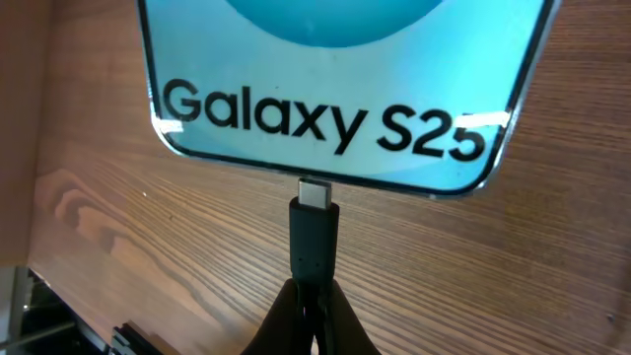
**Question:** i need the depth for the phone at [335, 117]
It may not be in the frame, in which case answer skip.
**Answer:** 6 centimeters

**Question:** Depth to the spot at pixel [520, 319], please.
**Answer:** 22 centimeters

